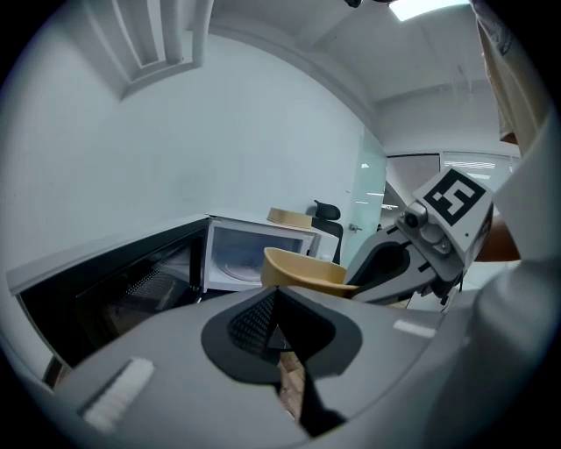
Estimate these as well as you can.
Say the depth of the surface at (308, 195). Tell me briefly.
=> Along the camera's viewing axis, the surface at (308, 195) is 120.9 cm out.
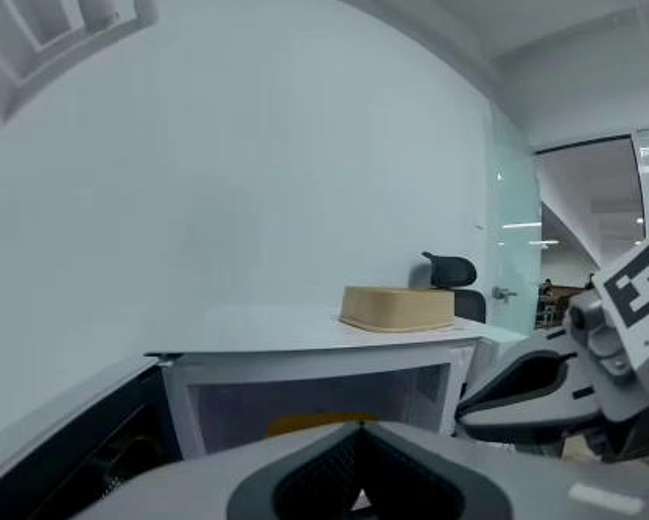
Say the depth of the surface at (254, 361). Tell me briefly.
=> Along the camera's viewing axis, the surface at (254, 361) is 18.3 cm out.
